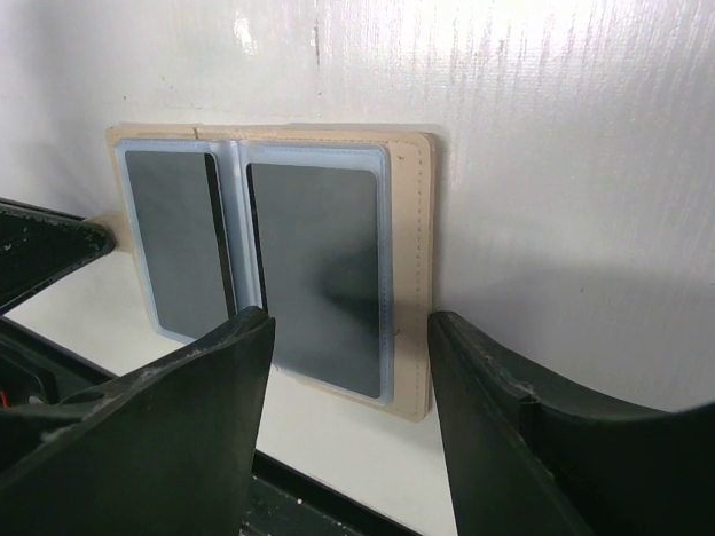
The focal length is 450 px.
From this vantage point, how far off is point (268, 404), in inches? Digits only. 8.6
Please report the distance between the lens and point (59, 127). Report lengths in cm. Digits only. 23.2
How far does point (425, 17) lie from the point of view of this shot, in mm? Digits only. 125
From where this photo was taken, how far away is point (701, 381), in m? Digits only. 0.119
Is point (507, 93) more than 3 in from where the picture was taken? yes
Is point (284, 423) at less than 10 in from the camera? yes
